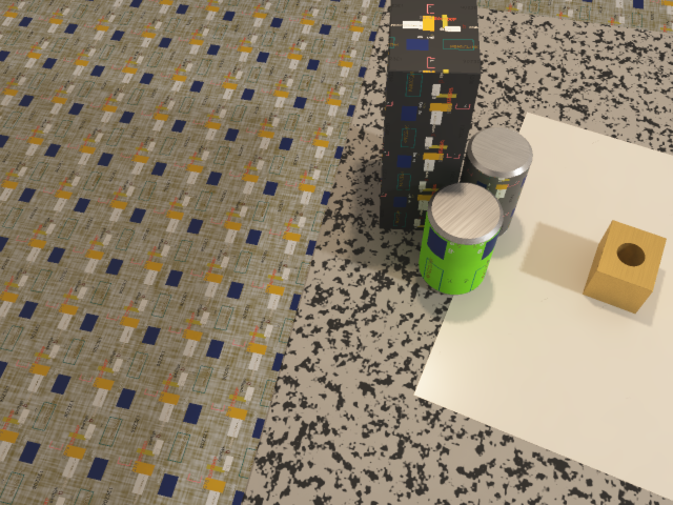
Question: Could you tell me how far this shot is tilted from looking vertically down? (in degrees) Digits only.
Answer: 32

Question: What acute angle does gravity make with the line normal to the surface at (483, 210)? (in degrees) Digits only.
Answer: 0

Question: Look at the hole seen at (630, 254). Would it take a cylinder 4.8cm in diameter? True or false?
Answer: False.

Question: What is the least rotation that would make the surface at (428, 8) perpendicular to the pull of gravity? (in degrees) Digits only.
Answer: 0

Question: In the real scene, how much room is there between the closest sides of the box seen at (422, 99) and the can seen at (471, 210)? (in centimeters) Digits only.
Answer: 1.0

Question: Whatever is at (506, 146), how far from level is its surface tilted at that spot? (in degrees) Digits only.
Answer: 0

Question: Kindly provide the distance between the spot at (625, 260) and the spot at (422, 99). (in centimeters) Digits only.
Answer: 30.5

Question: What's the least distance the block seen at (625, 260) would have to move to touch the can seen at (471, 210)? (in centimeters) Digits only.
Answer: 10.5

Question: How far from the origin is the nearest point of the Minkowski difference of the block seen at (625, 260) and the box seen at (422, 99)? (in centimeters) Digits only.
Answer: 16.0

